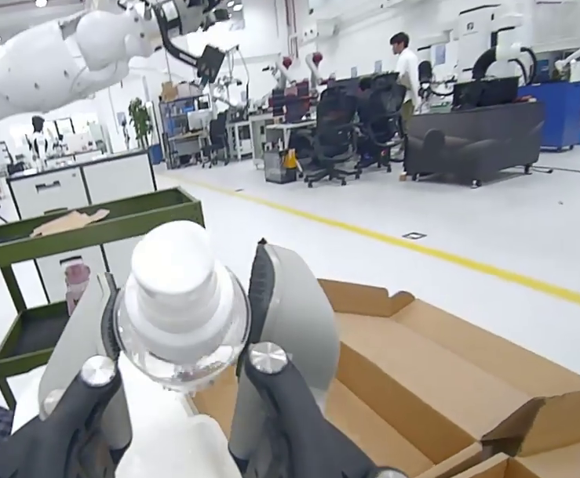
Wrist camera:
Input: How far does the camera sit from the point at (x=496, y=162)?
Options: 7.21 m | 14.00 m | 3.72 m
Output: 3.72 m
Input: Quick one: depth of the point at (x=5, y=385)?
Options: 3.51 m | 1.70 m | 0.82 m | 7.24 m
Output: 0.82 m
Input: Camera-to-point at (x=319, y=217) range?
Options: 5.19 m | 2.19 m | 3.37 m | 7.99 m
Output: 3.37 m
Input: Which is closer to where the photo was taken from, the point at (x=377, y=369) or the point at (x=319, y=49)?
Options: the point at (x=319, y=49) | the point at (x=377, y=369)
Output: the point at (x=377, y=369)
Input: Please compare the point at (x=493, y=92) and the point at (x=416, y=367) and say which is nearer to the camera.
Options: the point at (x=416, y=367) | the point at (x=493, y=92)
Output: the point at (x=416, y=367)
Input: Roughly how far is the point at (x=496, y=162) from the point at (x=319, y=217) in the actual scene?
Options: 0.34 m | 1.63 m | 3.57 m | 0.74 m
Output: 1.63 m
